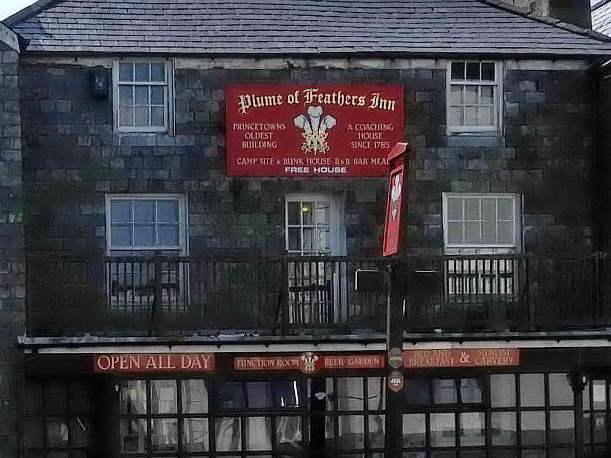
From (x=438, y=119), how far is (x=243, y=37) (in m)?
2.96

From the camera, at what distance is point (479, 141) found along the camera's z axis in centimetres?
1881

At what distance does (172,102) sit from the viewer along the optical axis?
18.2 meters

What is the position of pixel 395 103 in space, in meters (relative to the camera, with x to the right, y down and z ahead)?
(1.25, -1.75, 18.51)

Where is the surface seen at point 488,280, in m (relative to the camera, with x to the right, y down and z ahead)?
(2.53, 0.72, 18.42)

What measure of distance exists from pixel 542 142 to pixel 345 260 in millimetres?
3775

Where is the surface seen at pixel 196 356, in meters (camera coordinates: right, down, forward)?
(-1.40, 1.63, 17.02)

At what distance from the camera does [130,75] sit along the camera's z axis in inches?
718

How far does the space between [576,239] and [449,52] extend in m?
3.25

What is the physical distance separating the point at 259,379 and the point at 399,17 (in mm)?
5842

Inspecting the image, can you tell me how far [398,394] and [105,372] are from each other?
4738 millimetres

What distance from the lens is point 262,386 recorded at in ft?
58.4

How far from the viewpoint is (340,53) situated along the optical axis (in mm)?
18186

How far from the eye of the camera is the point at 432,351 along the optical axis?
17.4m

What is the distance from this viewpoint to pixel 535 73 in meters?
18.9

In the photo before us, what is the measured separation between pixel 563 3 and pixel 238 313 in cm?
743

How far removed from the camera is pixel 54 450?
1773 centimetres

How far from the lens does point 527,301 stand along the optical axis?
1765 centimetres
